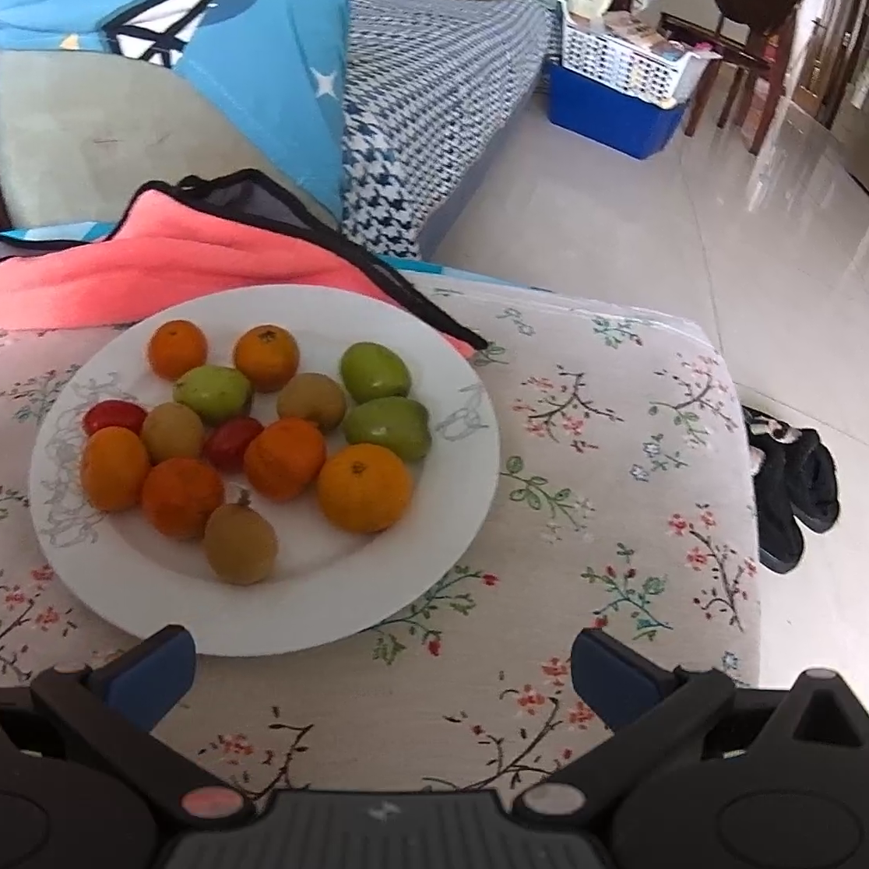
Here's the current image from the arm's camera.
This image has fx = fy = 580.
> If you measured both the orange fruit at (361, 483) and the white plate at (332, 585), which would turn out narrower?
orange fruit
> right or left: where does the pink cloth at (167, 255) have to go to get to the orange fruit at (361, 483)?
right
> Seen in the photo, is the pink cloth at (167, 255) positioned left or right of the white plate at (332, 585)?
left
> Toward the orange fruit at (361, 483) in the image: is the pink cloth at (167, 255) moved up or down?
down
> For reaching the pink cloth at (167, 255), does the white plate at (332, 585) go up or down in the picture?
up
